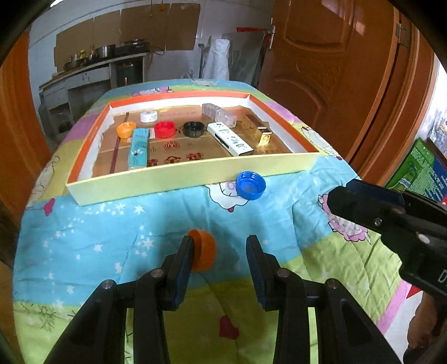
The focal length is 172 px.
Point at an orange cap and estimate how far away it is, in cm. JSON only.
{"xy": [203, 249], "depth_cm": 11.4}
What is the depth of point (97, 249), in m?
0.112
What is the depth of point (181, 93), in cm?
28.8
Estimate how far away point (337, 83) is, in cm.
42.8
